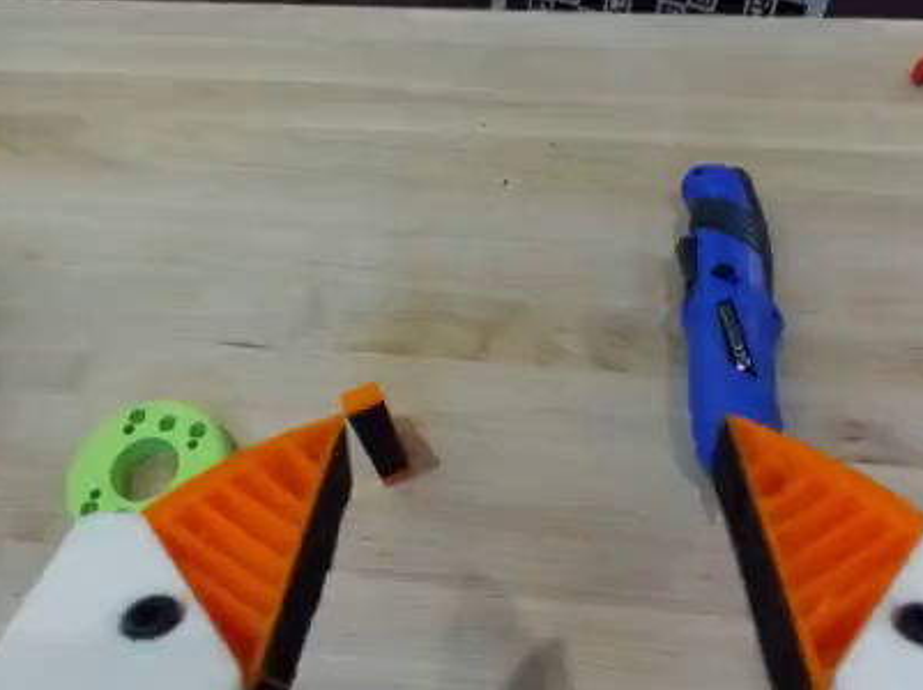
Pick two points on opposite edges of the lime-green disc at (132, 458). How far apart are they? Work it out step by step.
True size ~ 8.7 cm
Edge pixels: (65, 499), (205, 415)
Size in the image = sqrt((205 - 65)**2 + (499 - 415)**2) = 163 px
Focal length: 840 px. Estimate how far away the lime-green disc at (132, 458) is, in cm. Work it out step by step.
Distance from the camera = focal length * true size / size in the image = 840 * 8.7 / 163 = 44.8 cm
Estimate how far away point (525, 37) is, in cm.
63.6
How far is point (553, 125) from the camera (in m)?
0.594
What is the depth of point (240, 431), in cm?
49.7
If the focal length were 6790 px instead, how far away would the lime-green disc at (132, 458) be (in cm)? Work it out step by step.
Distance from the camera = focal length * true size / size in the image = 6790 * 8.7 / 163 = 362.4 cm
